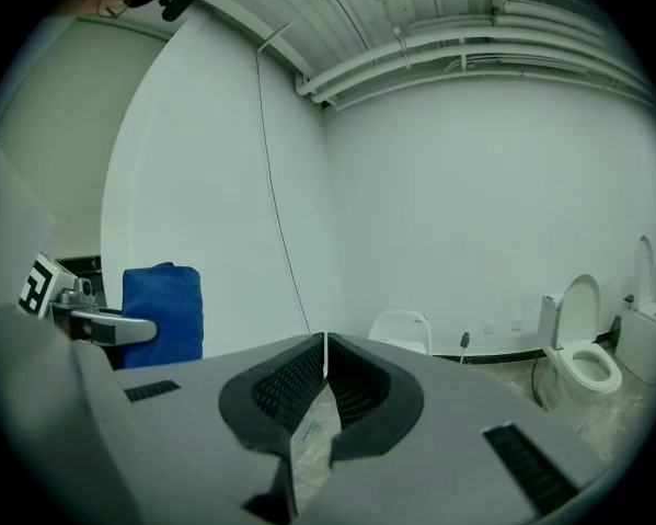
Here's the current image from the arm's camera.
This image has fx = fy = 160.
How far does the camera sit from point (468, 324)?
Its depth is about 1.087 m.
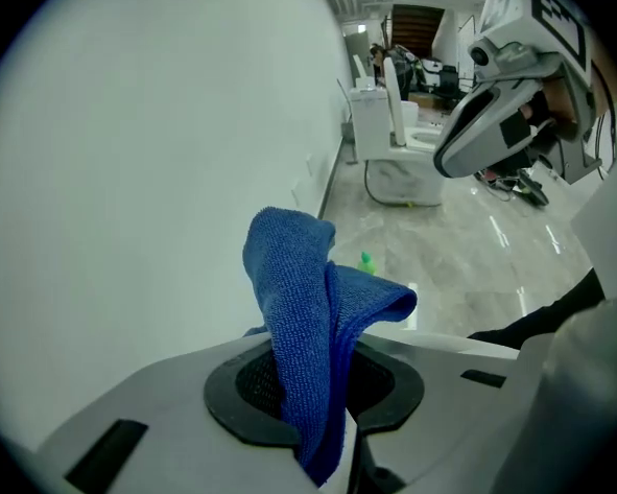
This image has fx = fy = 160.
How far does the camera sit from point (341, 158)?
Its depth is about 1.486 m.
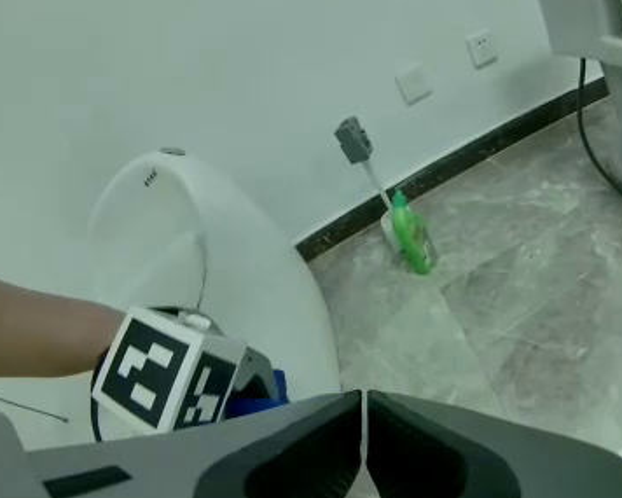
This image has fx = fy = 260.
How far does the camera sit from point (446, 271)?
Its depth is about 0.623 m.
